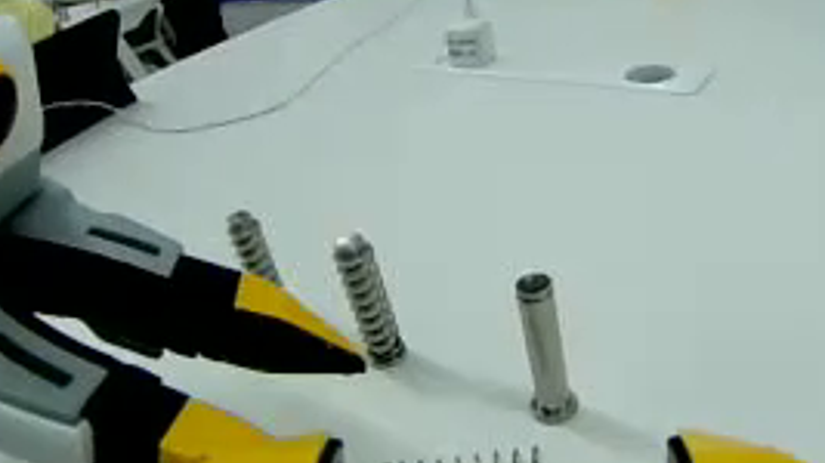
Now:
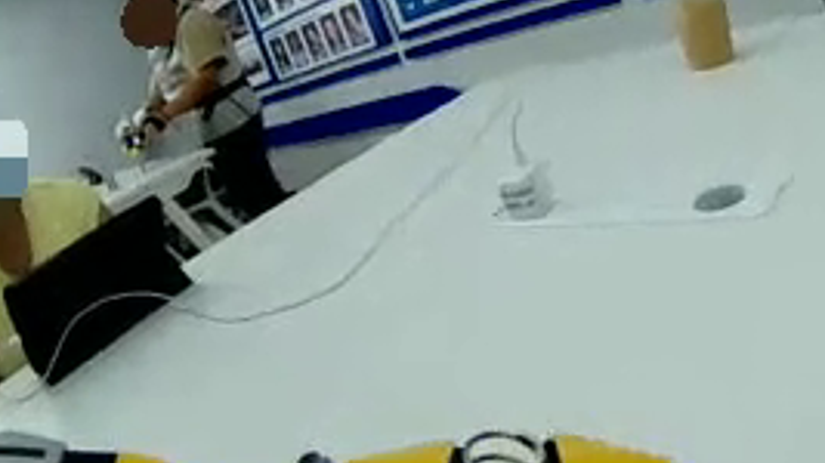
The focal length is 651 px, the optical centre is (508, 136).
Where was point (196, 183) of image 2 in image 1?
[146, 23]
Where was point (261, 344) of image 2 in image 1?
[199, 149]
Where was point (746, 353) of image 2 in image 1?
[651, 197]
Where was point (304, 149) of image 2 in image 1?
[256, 4]
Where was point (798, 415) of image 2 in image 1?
[691, 252]
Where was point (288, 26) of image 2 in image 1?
out of view
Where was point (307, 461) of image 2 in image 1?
[238, 218]
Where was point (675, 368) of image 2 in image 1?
[584, 200]
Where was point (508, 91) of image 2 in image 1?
out of view
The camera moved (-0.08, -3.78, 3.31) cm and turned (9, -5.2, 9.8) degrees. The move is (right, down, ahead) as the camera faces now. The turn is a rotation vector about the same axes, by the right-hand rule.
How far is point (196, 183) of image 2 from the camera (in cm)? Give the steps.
In image 1: (146, 23)
Lens distortion: too large to triangulate
Depth ≈ 237.3 cm
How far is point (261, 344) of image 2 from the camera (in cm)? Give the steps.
In image 1: (199, 149)
Lens distortion: too large to triangulate
Depth ≈ 49.1 cm
